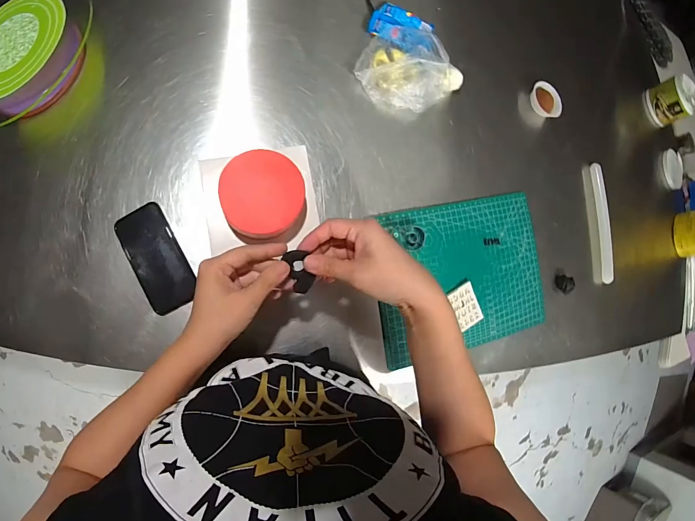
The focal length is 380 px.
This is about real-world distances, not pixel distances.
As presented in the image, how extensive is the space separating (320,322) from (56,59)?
2.004 ft

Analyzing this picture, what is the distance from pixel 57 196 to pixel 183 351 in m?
0.359

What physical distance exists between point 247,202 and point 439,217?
0.939 feet

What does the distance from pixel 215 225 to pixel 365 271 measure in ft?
0.835

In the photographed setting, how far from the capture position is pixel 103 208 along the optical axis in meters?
0.456

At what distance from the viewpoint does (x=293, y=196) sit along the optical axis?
18.39 inches

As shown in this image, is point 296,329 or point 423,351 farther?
point 296,329

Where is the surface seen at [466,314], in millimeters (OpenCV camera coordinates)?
(187, 82, 565)

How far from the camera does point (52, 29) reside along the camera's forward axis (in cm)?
35.1

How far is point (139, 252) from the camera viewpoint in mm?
463

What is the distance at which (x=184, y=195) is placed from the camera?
0.488m

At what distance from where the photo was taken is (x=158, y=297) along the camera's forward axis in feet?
1.517

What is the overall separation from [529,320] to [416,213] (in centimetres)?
27.7

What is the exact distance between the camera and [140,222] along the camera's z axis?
1.542 ft

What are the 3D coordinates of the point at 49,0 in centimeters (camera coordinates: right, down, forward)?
(-42.7, -40.5, 34.2)

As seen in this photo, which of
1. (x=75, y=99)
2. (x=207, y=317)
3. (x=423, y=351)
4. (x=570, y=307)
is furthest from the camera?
(x=570, y=307)

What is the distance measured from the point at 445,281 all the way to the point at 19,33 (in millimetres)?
773

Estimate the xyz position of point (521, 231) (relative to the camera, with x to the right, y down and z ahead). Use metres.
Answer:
(0.299, -0.044, 0.601)

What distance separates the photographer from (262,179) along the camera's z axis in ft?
1.485

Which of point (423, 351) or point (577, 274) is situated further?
point (577, 274)

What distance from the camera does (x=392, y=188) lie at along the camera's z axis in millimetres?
554

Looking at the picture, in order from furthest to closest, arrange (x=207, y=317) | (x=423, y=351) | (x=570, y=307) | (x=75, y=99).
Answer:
(x=570, y=307) > (x=75, y=99) > (x=423, y=351) > (x=207, y=317)
